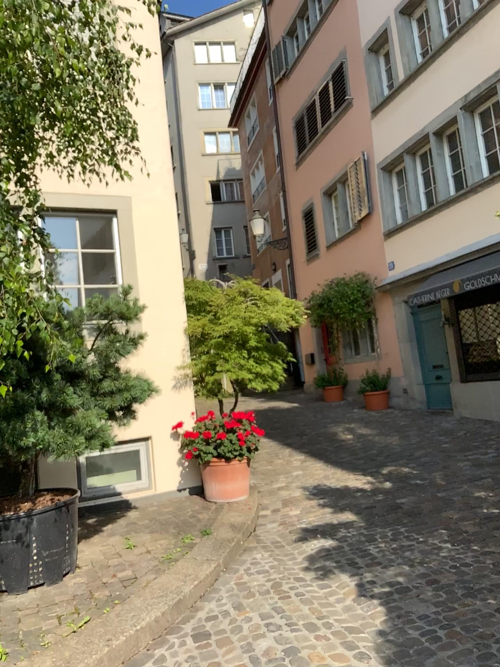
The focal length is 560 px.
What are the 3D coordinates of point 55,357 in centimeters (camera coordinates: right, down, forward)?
(-123, 16, 352)

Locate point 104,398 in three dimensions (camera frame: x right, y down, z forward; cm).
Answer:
(-97, 44, 371)

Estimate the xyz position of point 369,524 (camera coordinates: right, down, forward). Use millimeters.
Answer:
(945, 1528, 4453)

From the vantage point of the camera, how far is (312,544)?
4.13m

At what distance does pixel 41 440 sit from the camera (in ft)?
11.7

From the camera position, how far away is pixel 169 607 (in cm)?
323

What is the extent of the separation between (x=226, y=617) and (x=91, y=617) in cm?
74

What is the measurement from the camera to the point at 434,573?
3.43 m

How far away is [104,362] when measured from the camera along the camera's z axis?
3738 mm

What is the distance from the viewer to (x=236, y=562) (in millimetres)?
3863

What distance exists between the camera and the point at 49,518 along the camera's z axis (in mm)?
3561

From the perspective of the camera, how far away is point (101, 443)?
12.3 ft

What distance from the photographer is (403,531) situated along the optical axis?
4188mm

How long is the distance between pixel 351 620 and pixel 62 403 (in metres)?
2.12
